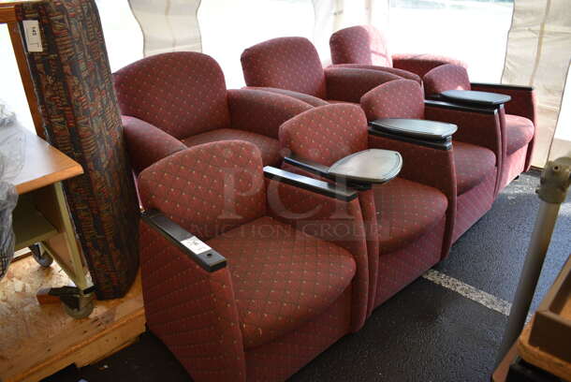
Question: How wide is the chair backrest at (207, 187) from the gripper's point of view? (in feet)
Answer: Roughly 1.6ft.

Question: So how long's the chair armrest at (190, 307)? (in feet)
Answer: Roughly 2.1ft.

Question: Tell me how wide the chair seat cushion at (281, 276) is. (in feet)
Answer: Roughly 1.7ft.

